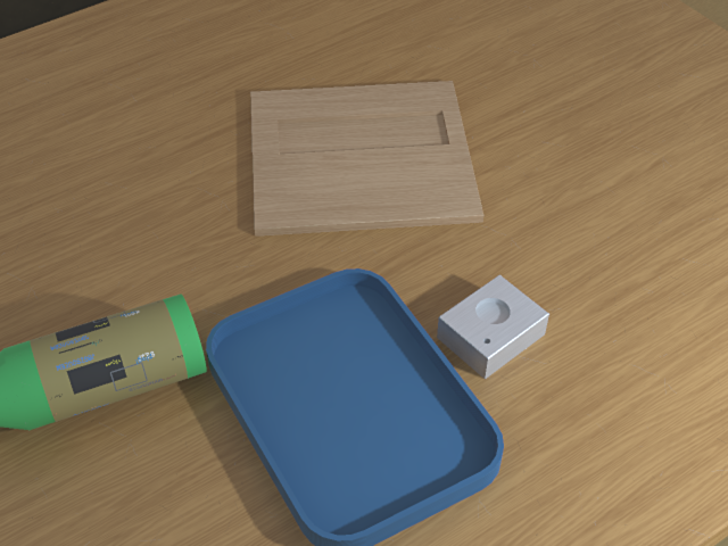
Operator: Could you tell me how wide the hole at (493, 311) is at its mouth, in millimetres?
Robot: 27
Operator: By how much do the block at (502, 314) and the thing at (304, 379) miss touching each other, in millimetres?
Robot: 14
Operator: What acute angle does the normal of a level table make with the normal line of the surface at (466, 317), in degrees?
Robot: 0
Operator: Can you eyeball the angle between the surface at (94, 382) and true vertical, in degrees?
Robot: 27
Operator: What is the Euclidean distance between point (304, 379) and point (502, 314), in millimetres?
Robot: 166
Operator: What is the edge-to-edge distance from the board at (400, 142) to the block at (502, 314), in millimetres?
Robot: 86
